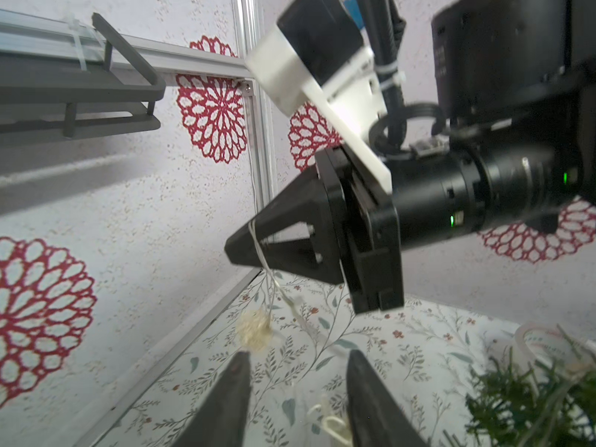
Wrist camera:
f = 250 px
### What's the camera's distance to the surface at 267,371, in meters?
Roughly 0.369 meters

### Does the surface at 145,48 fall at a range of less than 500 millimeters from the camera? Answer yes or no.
Yes

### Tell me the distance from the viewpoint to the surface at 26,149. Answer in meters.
Roughly 0.250 meters

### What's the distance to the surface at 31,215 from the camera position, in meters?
Roughly 0.261 meters

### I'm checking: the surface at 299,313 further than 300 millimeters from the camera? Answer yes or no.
Yes

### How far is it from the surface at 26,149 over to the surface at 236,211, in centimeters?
Roughly 30.0 centimeters

